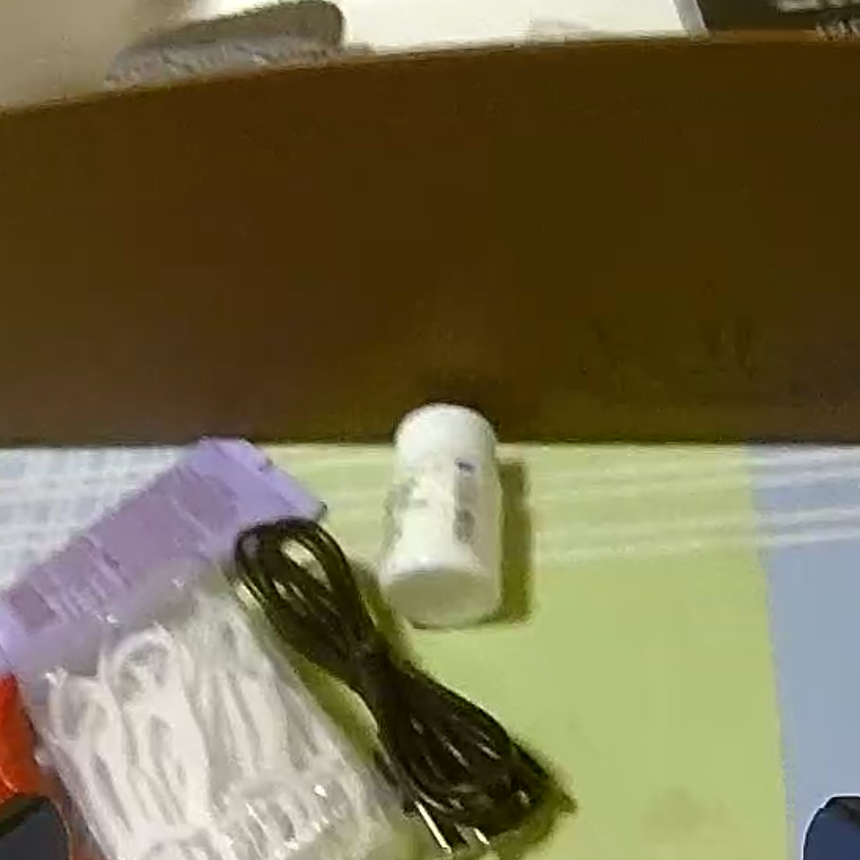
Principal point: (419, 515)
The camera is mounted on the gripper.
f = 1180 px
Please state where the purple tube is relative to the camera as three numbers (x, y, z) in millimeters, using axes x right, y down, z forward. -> (-81, 11, 285)
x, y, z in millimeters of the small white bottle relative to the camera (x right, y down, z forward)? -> (0, -1, 262)
